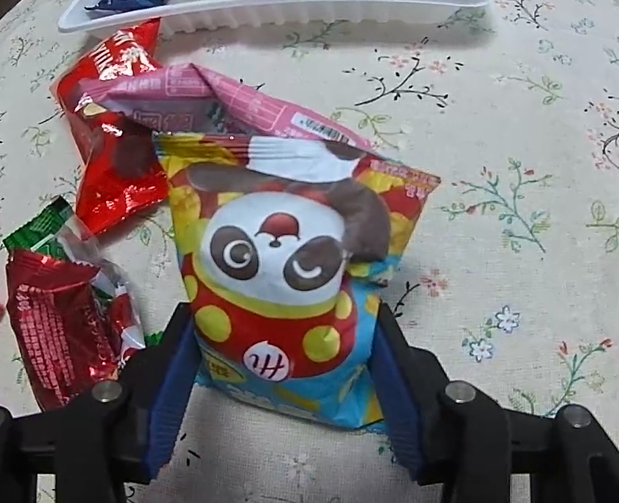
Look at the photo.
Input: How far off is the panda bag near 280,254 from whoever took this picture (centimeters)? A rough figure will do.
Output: 9
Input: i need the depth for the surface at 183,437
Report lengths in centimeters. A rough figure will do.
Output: 12
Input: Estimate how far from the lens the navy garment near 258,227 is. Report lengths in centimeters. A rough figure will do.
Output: Not visible
